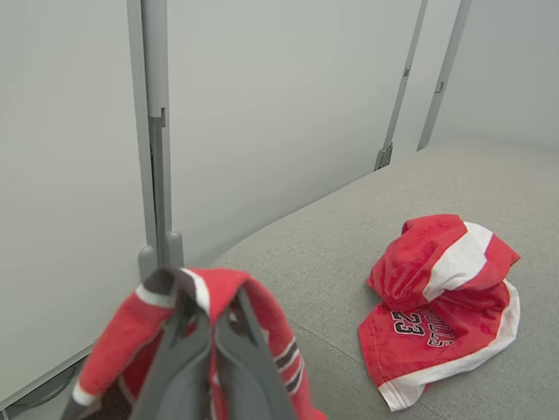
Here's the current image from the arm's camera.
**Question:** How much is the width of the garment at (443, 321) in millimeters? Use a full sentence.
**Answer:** Edge to edge, the garment at (443, 321) spans 153 millimetres.

